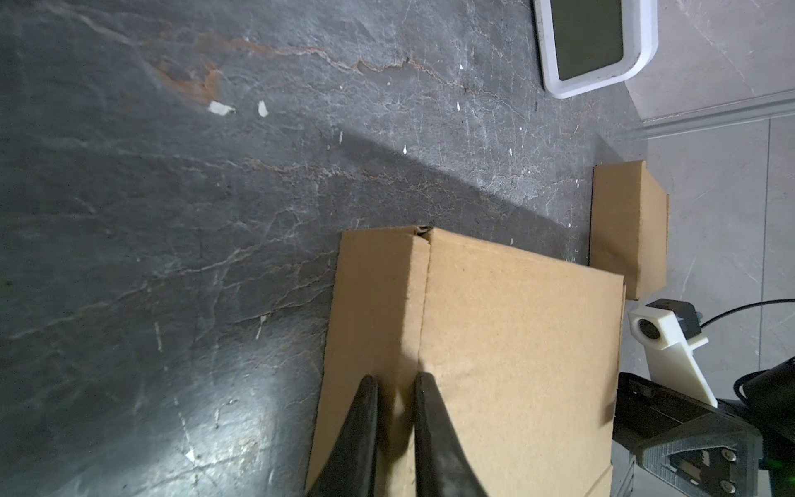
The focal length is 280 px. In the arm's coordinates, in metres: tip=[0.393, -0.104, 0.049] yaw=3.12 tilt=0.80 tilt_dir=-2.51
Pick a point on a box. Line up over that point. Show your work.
Box: pixel (630, 199)
Where the gripper would land: (352, 366)
Error right in the picture ≈ 0.383 m
Error up in the picture ≈ 0.089 m
Picture right, in the arm's axes = (cos(yaw), sin(yaw)) = (cos(3.12), sin(3.12)) = (-1.000, 0.022)
Picture up, in the arm's axes = (-sin(yaw), cos(yaw)) = (-0.022, -1.000)
Move = error right × picture right + error up × picture up = 0.383 × (-1.000, 0.022) + 0.089 × (-0.022, -1.000) = (-0.385, -0.081) m
Target = tip + move = (0.393, -0.104) + (-0.385, -0.081) = (0.008, -0.185) m
Length of the move = √((-0.385)² + (-0.081)²) = 0.393 m
Lined up to begin with (within 0.02 m)? 0.393 ≥ 0.02, so no
